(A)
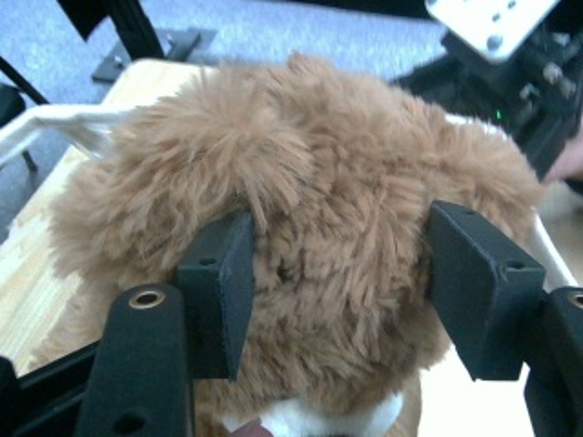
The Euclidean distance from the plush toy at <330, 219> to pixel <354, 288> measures 20 millimetres.
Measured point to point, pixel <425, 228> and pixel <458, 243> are 18 millimetres apart.
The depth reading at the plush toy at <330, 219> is 108 millimetres.
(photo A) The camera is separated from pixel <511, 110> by 205 millimetres.
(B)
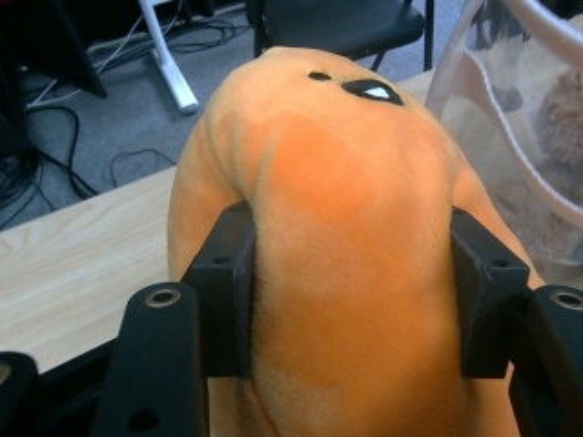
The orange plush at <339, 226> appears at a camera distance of 83 millimetres.
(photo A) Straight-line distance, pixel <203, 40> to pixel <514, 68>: 1518 millimetres.
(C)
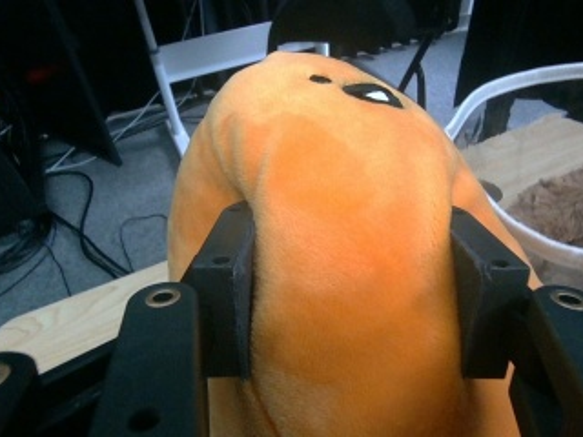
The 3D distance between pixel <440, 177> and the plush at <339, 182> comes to 27 millimetres.
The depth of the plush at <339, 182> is 88 millimetres.
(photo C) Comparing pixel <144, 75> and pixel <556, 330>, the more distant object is pixel <144, 75>.
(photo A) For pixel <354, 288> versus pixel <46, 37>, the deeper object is pixel <46, 37>.
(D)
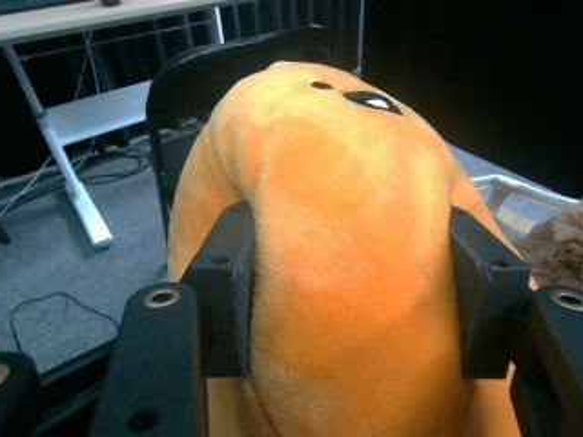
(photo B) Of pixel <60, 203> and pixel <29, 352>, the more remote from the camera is pixel <60, 203>.
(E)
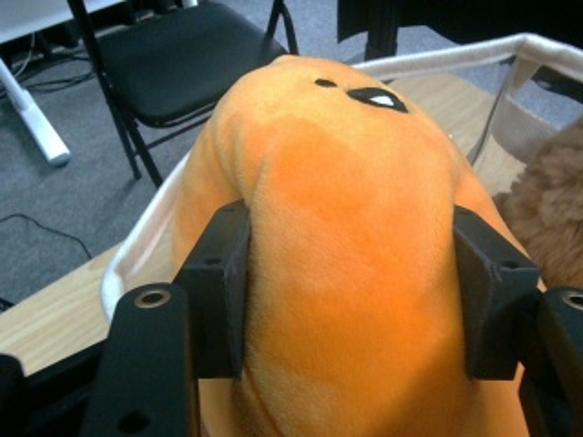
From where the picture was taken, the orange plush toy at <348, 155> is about 92 millimetres away.
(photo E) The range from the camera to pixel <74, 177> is 1289 millimetres.
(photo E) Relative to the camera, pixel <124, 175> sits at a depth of 1278 millimetres.
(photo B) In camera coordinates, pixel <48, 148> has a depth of 1428 millimetres.
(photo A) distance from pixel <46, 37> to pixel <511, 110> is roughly 1877 millimetres
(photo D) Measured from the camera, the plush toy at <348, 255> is 84 millimetres away.
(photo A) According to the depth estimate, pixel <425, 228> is 101 millimetres from the camera.
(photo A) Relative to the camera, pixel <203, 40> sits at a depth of 1516 millimetres.
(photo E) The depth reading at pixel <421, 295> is 82 millimetres.
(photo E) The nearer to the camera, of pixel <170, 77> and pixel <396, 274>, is pixel <396, 274>.
